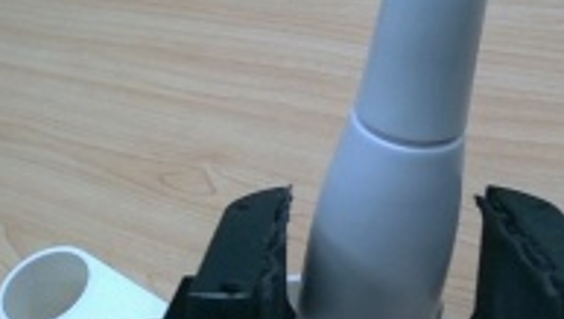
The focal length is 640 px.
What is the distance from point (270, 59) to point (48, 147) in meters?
0.125

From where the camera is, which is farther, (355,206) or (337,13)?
(337,13)

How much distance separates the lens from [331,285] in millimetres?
91

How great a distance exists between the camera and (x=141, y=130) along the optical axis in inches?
13.09

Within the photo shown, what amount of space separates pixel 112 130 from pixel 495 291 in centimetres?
27.5

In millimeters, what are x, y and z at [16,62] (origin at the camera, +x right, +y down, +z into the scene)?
(-160, -58, 402)

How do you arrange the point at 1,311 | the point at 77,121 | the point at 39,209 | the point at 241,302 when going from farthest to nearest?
the point at 77,121
the point at 39,209
the point at 1,311
the point at 241,302

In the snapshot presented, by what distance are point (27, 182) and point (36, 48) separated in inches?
4.80

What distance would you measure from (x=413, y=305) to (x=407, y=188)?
0.019 m

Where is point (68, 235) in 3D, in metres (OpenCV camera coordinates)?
(-0.094, 0.034, 0.290)

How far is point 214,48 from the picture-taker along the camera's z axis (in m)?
0.373

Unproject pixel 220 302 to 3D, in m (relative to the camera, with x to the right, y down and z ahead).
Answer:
(-0.007, 0.016, 0.072)

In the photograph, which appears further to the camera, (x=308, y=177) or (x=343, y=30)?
(x=343, y=30)

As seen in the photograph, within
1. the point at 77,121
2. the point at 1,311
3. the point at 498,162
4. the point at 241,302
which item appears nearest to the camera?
the point at 241,302

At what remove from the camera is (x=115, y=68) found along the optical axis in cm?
37.7

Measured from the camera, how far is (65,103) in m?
0.362

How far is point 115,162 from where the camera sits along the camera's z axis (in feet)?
1.048

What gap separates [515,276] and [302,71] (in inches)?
10.50

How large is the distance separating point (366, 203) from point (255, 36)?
30.0 centimetres

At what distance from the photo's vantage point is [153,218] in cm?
28.8

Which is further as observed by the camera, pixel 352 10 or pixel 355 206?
pixel 352 10

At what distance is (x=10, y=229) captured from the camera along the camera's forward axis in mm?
299

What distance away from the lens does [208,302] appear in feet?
0.236
